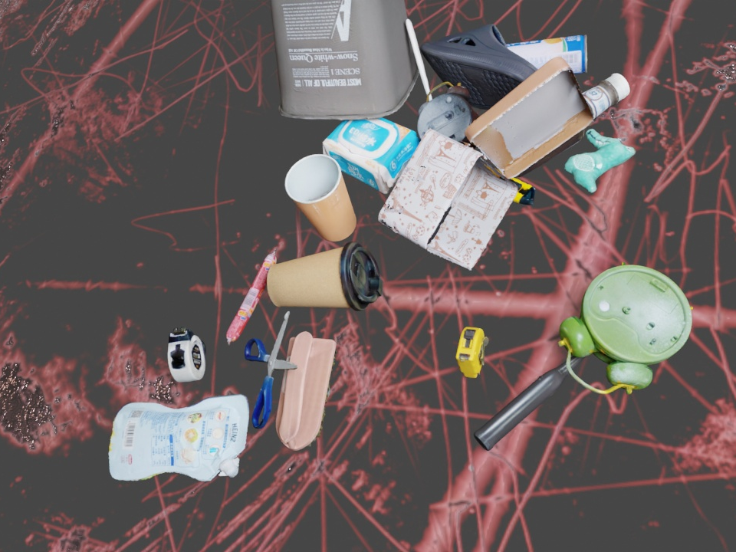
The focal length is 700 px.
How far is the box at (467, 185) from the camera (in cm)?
86.2
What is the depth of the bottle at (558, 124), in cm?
97.0
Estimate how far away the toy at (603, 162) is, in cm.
94.2
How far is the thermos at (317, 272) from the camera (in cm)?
95.3
